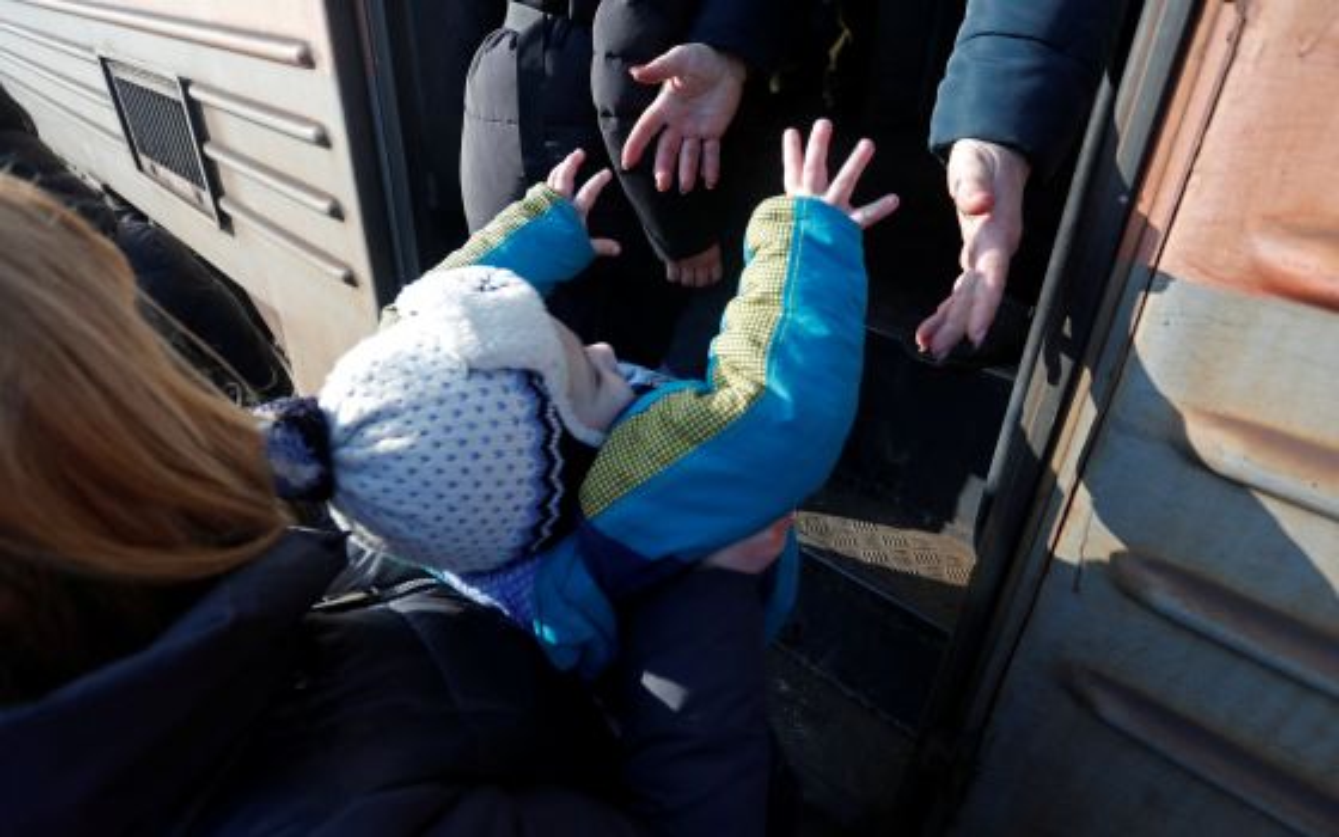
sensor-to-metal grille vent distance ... 1.71 m
